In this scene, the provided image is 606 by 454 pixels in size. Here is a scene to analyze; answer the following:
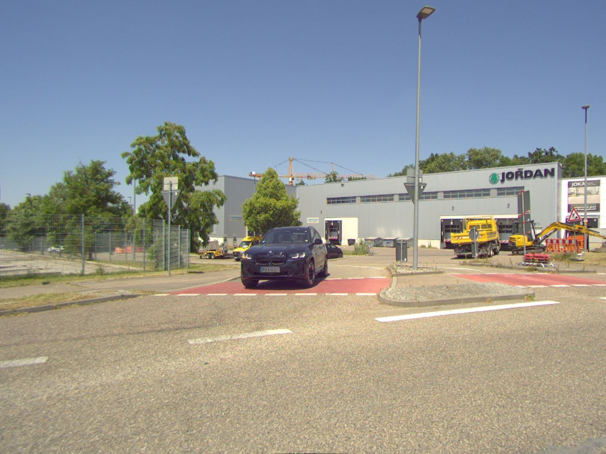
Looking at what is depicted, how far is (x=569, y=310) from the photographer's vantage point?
650 centimetres

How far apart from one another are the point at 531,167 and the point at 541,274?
148 feet

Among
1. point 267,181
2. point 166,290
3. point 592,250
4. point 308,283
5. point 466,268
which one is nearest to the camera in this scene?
point 166,290

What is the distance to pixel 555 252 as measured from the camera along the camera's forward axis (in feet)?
71.0

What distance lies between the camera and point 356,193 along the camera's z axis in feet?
218

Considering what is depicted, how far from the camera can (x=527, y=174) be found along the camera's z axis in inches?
1936

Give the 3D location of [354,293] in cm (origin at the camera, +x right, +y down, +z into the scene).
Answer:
(114, 142, 819)

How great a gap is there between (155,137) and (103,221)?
11.1m

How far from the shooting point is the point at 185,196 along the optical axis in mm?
24757

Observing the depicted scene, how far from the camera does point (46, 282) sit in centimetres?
1015

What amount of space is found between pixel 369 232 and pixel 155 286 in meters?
57.2

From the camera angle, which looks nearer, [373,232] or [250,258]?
[250,258]

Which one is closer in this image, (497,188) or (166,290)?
(166,290)

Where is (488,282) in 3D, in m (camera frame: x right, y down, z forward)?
(4.31, 1.24, 8.56)

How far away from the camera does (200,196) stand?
24.1 metres

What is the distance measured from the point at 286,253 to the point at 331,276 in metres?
2.35

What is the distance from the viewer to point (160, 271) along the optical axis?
13114 millimetres

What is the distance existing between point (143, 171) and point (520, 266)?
2343cm

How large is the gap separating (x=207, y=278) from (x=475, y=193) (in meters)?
50.8

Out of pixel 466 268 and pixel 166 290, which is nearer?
pixel 166 290

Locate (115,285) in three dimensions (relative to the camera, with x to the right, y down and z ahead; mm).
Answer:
(-4702, 1405, 9486)

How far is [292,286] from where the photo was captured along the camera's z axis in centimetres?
943

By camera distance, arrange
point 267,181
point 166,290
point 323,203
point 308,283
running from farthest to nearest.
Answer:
point 323,203 > point 267,181 > point 308,283 > point 166,290
